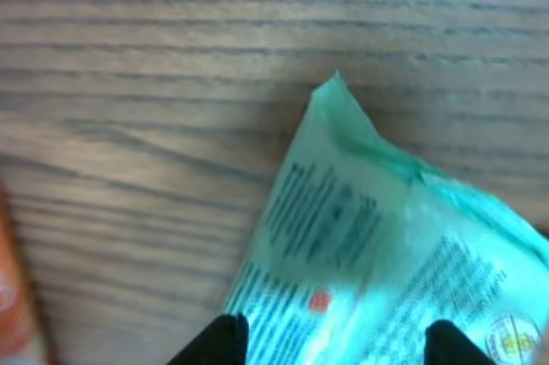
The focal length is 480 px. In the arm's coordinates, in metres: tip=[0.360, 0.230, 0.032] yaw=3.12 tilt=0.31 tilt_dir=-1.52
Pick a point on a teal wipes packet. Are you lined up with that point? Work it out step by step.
Teal wipes packet: at (412, 221)
Where the gripper would land: (341, 290)
Gap right in the image ≈ 0.018 m
Gap up in the image ≈ 0.018 m
Image right, in the arm's axes = (cos(yaw), sin(yaw)) = (cos(3.12), sin(3.12)) = (-1.000, 0.022)
Image up, in the arm's axes = (-sin(yaw), cos(yaw)) = (-0.022, -1.000)
Move = gap right × image right + gap up × image up = 0.018 × (-1.000, 0.022) + 0.018 × (-0.022, -1.000) = (-0.018, -0.018) m
New position = tip + move = (0.360, 0.230) + (-0.018, -0.018) = (0.342, 0.212) m
Distance to move = √((-0.018)² + (-0.018)²) = 0.025 m
Lined up (within 0.02 m)? 0.025 ≥ 0.02, so no
